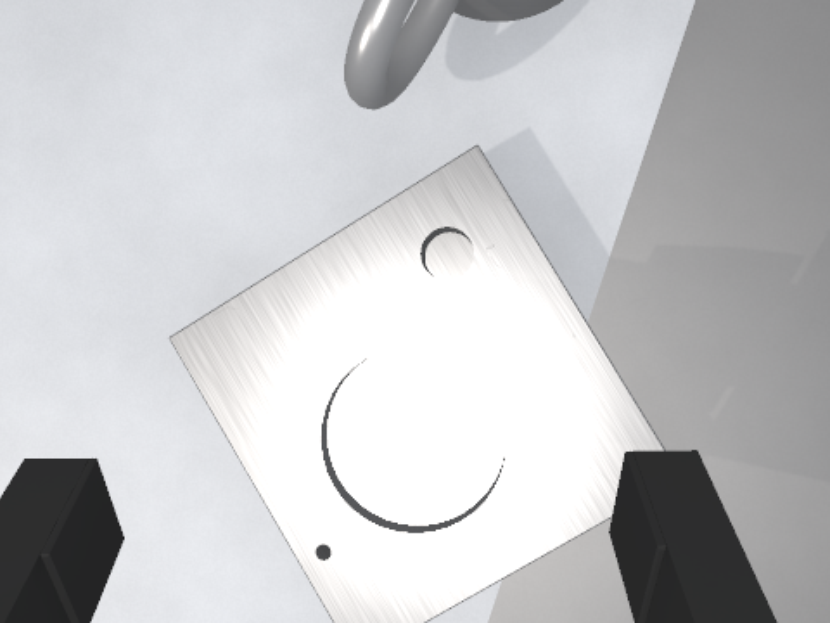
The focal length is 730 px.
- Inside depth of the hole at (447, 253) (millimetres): 13 millimeters
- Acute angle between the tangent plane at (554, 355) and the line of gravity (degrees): 90 degrees
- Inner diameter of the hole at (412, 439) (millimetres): 50 millimeters
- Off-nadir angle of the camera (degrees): 6 degrees
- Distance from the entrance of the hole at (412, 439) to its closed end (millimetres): 7 millimeters
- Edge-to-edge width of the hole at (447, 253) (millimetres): 14 millimeters
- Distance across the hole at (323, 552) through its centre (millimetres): 4 millimeters
